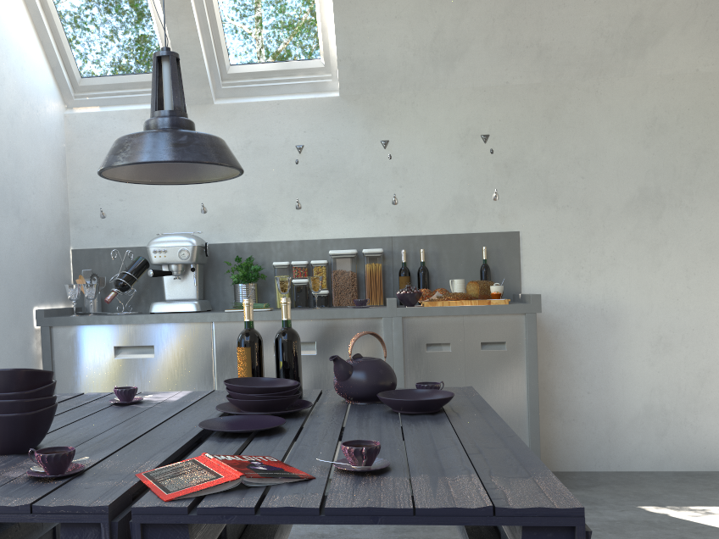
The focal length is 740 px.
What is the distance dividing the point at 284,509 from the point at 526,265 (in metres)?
3.62

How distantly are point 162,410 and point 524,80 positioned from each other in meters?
3.27

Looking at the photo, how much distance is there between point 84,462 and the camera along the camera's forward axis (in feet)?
5.20

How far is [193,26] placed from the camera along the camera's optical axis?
14.3 ft

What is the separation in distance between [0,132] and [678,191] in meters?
3.89

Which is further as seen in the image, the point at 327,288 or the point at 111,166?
the point at 327,288

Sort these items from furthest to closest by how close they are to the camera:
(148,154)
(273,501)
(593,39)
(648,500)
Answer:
(593,39) > (648,500) > (148,154) > (273,501)

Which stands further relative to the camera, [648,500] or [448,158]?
[448,158]

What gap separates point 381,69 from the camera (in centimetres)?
458

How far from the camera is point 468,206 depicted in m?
4.66

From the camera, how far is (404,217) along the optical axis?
4.67 m

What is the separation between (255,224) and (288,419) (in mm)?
2728

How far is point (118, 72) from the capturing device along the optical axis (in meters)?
4.74

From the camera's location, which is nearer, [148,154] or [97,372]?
[148,154]

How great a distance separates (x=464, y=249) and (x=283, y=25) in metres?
1.73

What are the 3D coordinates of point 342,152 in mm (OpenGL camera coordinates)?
(-99, 723, -4694)

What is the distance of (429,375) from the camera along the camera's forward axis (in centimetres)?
410

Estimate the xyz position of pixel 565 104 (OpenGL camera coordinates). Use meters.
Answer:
(1.24, 0.98, -4.66)

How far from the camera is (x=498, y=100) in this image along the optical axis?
4.67 metres

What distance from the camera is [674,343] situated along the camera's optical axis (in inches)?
182

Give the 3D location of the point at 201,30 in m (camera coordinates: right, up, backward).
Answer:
(-0.93, 1.42, -4.46)

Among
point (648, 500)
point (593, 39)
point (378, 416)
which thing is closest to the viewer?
point (378, 416)

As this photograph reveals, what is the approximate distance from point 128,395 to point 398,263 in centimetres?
248
